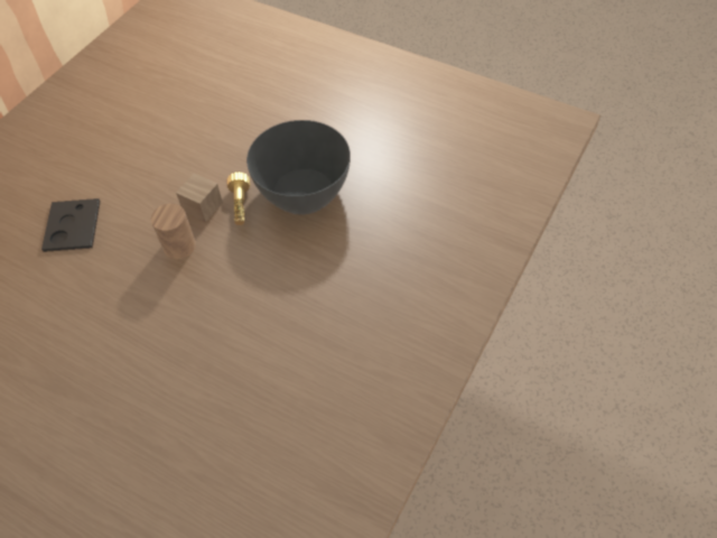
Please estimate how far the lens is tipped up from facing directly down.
Around 35 degrees.

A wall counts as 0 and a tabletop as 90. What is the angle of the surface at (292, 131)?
Around 12 degrees.

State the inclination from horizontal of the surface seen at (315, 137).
Around 73 degrees.

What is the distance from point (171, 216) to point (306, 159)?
Around 10.4 in.

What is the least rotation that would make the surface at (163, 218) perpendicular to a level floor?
Around 90 degrees.

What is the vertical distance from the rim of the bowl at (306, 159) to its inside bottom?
Around 3.3 in.

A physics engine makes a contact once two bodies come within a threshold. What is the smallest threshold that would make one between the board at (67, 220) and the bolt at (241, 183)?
Around 8.6 in.

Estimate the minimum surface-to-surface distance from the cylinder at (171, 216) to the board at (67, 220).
Around 4.5 in.

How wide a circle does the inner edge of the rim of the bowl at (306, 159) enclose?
Around 6.5 in.

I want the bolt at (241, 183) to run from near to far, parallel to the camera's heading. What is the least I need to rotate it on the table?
Around 5 degrees.

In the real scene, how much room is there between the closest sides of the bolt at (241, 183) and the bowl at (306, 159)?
Around 0.8 in.

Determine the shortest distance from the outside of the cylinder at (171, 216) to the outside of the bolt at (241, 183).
Around 2.7 in.

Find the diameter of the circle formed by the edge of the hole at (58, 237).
Around 1.1 in.

